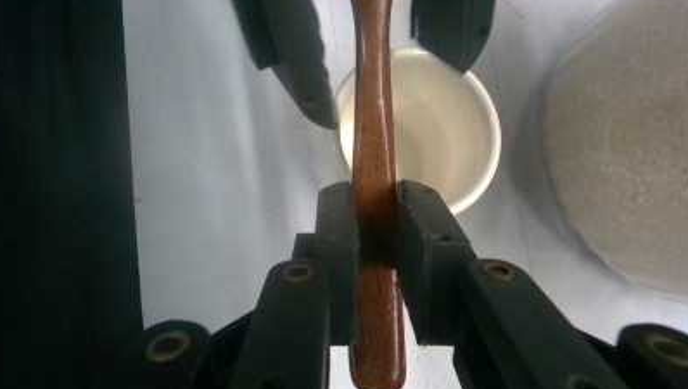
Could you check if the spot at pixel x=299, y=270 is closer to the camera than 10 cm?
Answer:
Yep
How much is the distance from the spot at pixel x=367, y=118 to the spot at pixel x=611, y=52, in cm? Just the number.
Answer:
13.3
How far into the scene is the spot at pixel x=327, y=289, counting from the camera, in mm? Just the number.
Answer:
66
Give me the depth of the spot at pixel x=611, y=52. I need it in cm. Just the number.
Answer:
15.8
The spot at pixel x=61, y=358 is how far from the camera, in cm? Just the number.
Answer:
17.1
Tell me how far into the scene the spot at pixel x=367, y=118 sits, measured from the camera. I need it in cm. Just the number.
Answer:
9.1
